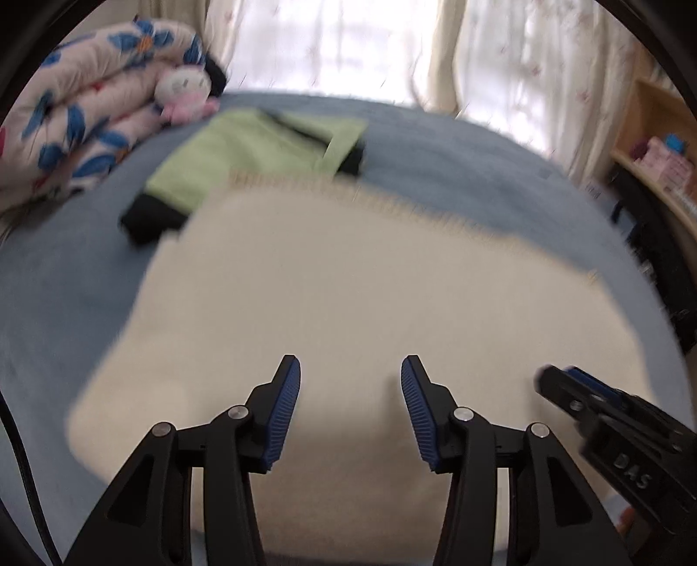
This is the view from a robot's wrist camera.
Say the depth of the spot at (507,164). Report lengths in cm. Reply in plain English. In camera coordinates, the spot at (507,164) has a depth of 55.0 centimetres.
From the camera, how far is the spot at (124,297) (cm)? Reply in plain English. Seen from the camera, the spot at (124,297) lies at a depth of 19.4 centimetres.
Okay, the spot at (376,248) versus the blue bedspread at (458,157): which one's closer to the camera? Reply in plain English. Weighing the spot at (376,248) against the blue bedspread at (458,157) for camera distance, the nearer is the spot at (376,248).
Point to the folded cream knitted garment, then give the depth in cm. (349,296), 19.3 centimetres
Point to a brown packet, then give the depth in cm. I can't find the brown packet in this picture.
